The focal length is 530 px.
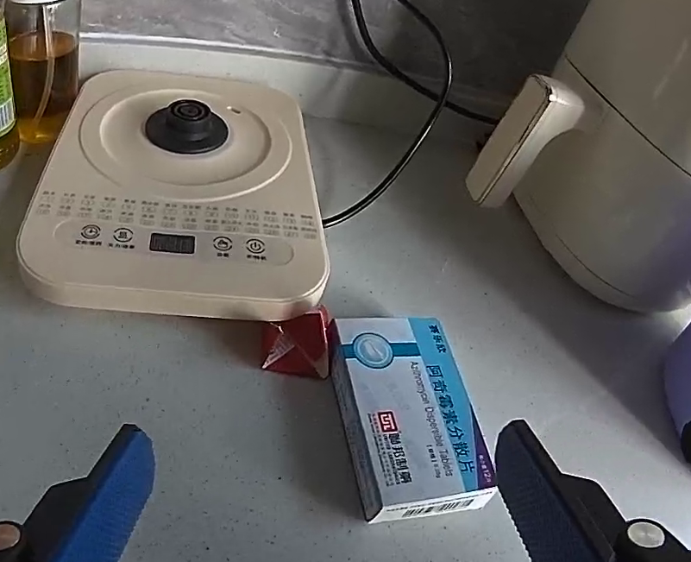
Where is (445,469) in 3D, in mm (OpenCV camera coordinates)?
(47, 87, 233)

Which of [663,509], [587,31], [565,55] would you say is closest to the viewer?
[663,509]

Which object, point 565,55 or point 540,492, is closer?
point 540,492

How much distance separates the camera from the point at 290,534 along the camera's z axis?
0.213 metres

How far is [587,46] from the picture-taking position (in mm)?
355

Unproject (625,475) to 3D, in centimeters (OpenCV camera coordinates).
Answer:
(18.0, 12.2, 29.0)

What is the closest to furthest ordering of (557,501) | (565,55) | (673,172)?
(557,501)
(673,172)
(565,55)

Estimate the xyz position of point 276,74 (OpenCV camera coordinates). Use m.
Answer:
(-0.056, -0.171, 0.415)

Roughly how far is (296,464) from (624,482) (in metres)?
0.210

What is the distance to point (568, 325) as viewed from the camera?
0.367 m

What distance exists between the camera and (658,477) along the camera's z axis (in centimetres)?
29.6

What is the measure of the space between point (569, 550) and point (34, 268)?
250 mm

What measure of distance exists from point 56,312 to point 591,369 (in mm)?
341

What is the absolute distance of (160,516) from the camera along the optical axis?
20.0cm

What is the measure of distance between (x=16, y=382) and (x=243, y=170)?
0.187 metres

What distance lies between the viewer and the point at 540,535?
8.5cm

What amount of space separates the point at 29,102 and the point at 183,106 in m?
0.112

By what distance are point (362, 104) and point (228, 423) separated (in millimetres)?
316

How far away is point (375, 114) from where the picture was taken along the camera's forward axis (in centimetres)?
46.2

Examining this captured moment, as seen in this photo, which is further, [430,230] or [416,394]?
[430,230]

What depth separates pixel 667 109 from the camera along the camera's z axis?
0.964 ft

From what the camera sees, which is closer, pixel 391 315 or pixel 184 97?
pixel 391 315

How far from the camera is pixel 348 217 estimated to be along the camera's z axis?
352mm
